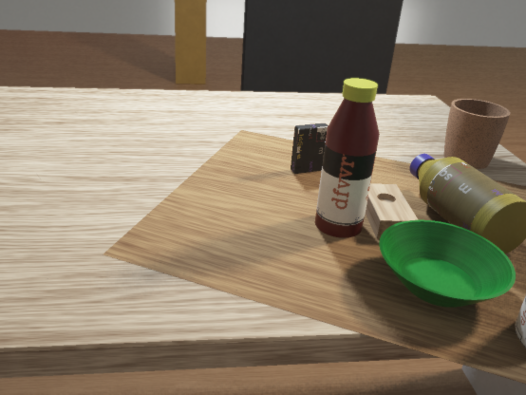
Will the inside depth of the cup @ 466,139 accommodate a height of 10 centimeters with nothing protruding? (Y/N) N
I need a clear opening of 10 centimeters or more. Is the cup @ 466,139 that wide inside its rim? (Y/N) N
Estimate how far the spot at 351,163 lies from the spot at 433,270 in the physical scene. 12 centimeters
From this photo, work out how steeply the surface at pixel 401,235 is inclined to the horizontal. 52 degrees
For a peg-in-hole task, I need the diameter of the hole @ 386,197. 2 centimeters
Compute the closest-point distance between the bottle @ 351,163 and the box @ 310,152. 9 centimeters
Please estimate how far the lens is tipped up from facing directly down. 60 degrees
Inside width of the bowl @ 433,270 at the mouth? 11 centimeters
